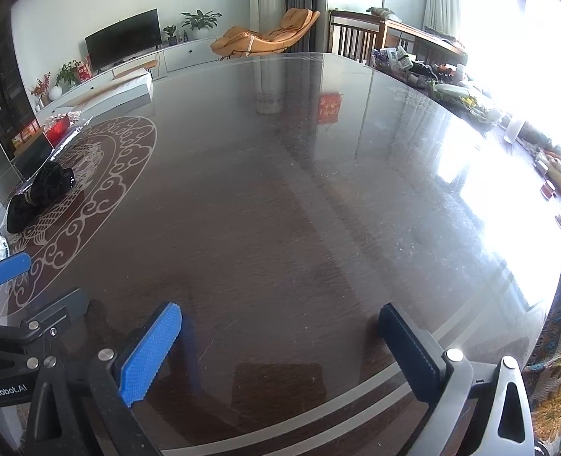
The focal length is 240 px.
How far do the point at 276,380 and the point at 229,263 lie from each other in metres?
0.07

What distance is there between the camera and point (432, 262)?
0.13 m

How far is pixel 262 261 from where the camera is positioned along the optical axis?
13.3cm

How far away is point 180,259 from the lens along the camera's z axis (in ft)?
0.43

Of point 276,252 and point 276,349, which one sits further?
point 276,252

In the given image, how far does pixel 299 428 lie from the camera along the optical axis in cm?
7.8

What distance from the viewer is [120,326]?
0.340ft

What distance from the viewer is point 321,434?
7.5cm

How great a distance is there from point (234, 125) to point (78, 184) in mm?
186

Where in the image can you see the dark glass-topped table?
[294,203]

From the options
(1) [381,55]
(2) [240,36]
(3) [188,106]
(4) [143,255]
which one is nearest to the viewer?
(4) [143,255]

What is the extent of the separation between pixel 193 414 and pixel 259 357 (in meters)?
0.04

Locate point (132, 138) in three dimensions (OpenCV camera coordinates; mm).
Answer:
(-178, -111, 230)

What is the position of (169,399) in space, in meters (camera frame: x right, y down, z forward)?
(-0.054, 0.083, 0.083)

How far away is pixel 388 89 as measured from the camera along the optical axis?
348mm

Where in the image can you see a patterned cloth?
(557,375)

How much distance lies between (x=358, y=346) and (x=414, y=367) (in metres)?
0.04

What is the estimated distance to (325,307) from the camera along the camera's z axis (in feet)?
0.38

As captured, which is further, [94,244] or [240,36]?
[240,36]
